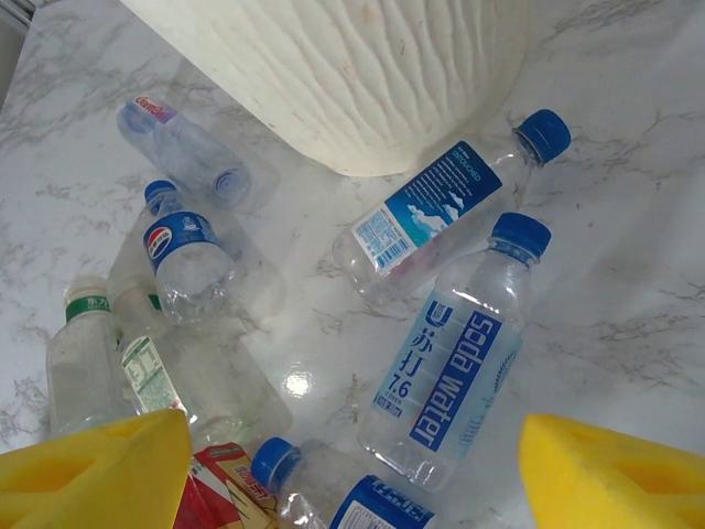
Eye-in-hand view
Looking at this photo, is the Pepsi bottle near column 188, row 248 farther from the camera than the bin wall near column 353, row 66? yes
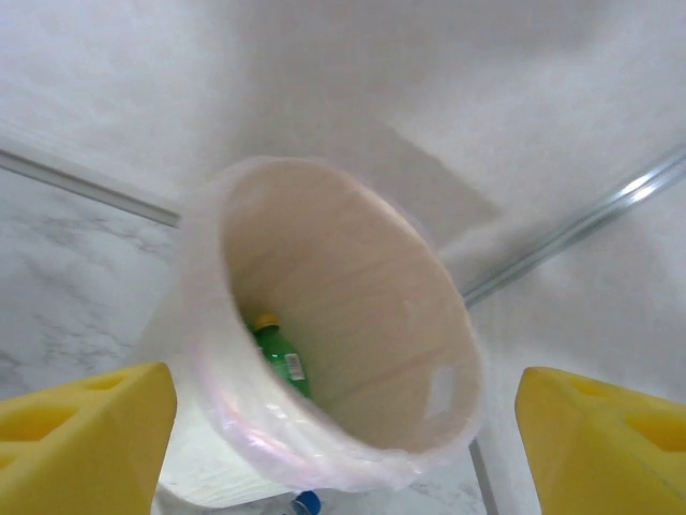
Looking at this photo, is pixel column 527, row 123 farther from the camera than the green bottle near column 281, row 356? yes
